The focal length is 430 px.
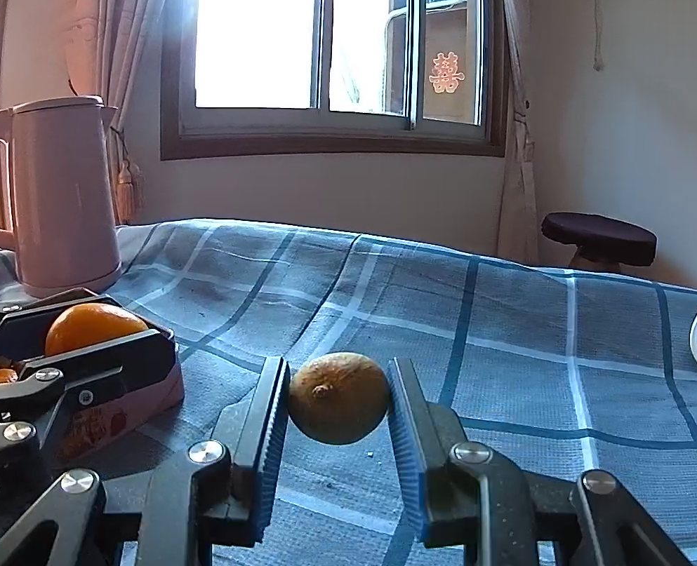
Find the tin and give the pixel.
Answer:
(133,400)

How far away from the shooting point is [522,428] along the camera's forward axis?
10.40 inches

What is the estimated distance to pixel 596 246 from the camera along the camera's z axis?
173.4 centimetres

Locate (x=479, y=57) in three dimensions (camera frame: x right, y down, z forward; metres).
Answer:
(0.727, -1.212, 2.038)

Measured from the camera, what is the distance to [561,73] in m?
2.10

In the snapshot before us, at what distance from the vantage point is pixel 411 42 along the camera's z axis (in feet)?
5.61

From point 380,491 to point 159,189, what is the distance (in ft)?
3.81

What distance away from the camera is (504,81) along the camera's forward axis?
2.10 meters

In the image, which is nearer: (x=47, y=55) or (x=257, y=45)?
(x=47, y=55)

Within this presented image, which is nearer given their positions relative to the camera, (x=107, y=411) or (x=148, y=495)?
(x=148, y=495)

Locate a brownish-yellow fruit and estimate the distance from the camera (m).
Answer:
(337, 398), 0.104 m

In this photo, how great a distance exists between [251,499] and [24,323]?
0.12 metres

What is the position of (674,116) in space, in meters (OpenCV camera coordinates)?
(1.733, -0.837, 1.658)

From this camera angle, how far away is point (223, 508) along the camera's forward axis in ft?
0.23

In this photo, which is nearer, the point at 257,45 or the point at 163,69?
the point at 163,69

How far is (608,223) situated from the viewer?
188.3cm

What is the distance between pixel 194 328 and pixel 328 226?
1.26m

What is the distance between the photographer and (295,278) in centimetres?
44.1

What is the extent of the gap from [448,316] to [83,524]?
0.36 meters
